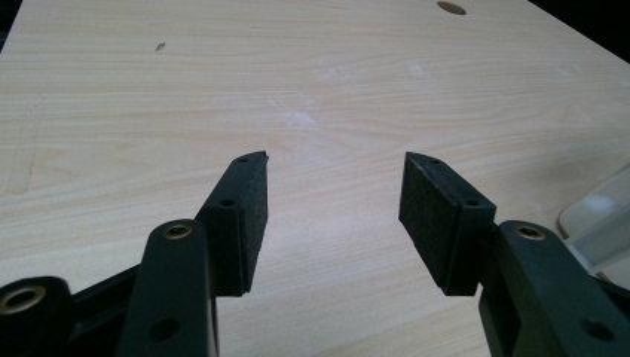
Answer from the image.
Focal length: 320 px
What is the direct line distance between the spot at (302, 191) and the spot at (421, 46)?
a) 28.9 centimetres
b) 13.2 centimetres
a
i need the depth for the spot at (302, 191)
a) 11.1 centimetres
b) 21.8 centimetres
b
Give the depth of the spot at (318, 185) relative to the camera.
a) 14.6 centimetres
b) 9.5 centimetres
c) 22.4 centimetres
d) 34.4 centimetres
c
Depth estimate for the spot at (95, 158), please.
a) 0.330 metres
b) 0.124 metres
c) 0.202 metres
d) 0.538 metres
c
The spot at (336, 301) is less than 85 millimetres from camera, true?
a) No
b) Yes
a
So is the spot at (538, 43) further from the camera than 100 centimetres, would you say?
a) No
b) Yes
a
